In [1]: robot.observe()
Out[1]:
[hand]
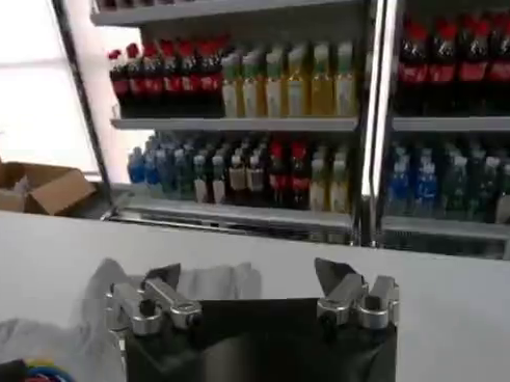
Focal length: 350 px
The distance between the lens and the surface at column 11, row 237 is 18 inches.
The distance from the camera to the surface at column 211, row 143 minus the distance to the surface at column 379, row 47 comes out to 21 inches.
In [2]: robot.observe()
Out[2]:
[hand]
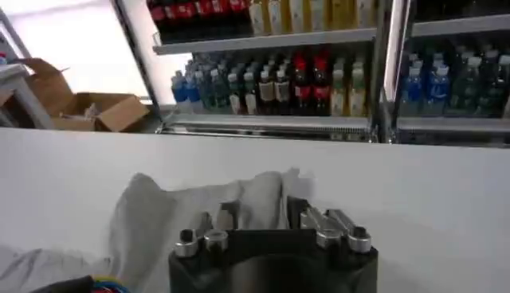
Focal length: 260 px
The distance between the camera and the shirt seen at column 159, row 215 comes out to 9 inches.
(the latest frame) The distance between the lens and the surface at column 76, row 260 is 9 inches.
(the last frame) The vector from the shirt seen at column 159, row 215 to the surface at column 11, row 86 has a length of 45 inches.
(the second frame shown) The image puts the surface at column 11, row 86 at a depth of 38 inches.
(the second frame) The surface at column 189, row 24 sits 42 inches from the camera.
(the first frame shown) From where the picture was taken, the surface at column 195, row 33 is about 54 inches away.
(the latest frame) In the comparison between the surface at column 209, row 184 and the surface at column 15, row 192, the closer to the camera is the surface at column 209, row 184.
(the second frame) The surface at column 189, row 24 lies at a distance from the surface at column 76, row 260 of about 41 inches.
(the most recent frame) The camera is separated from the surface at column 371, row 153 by 11 inches.
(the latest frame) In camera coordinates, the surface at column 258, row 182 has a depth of 10 inches.
